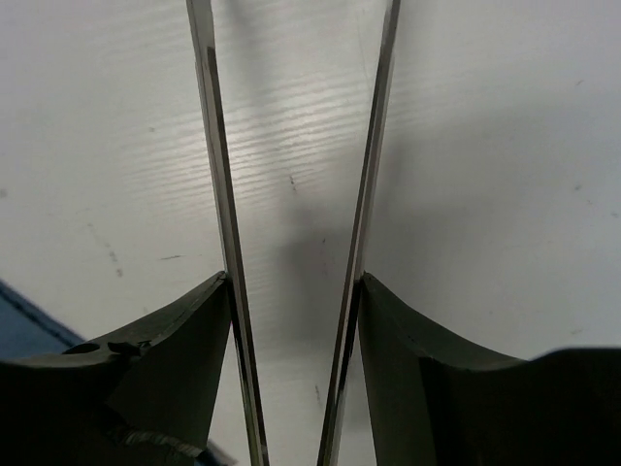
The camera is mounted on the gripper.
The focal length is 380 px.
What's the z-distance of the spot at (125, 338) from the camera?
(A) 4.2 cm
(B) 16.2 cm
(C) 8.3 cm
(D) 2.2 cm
(C)
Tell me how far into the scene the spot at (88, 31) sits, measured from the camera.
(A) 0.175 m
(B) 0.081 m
(A)
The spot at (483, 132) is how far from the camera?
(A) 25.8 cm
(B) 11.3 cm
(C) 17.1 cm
(C)
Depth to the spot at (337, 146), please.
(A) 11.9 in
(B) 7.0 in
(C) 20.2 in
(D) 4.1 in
(B)
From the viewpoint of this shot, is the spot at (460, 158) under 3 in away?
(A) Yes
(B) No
(B)
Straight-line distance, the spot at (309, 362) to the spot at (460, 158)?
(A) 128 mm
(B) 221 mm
(A)
